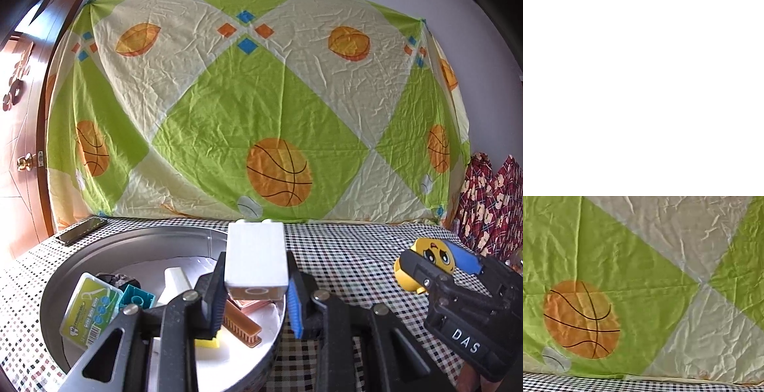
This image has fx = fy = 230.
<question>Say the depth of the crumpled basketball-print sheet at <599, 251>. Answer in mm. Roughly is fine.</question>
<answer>440</answer>
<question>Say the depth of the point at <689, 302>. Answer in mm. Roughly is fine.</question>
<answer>449</answer>
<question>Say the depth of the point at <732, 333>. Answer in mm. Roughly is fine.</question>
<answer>453</answer>
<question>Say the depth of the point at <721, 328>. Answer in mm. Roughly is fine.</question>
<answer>452</answer>
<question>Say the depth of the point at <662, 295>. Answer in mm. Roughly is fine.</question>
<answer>447</answer>
